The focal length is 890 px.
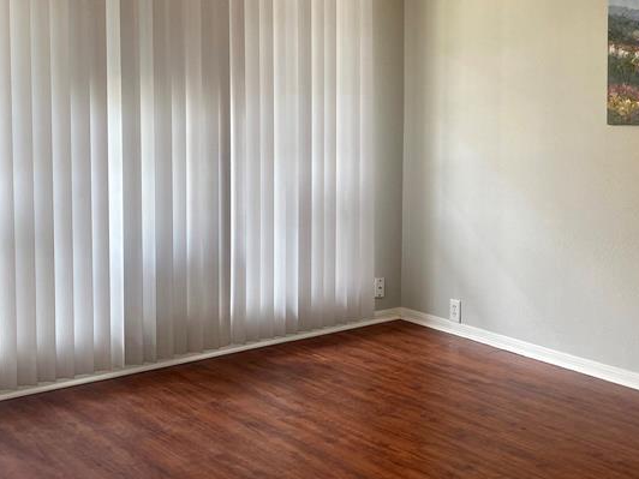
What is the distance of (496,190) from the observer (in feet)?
16.9

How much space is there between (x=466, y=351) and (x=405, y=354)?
0.37 m

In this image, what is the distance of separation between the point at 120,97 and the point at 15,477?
187 cm

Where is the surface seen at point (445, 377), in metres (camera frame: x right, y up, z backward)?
(0.66, -0.72, -4.67)

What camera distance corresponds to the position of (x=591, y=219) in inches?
181

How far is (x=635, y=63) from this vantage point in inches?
167

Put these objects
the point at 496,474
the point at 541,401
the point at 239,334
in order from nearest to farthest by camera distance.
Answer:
1. the point at 496,474
2. the point at 541,401
3. the point at 239,334

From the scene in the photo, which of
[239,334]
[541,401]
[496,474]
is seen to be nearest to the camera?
[496,474]

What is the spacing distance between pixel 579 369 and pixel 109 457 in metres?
2.43

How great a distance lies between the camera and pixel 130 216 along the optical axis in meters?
4.66

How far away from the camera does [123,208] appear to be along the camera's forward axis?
4645 millimetres

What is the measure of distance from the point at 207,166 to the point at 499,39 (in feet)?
5.91

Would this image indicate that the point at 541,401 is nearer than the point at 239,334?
Yes

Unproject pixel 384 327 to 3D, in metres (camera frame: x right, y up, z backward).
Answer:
(0.42, -0.55, -5.70)

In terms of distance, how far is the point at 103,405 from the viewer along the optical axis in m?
4.36

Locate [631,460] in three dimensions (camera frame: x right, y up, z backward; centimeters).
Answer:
(126, -89, -358)

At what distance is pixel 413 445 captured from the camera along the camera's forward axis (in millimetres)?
3784

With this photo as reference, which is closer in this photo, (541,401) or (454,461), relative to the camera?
(454,461)

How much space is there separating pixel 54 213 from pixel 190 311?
3.07 ft

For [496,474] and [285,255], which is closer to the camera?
[496,474]

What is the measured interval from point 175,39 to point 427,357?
2197 mm

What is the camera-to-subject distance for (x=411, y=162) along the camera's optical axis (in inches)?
227

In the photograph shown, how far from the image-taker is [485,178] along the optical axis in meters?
5.22
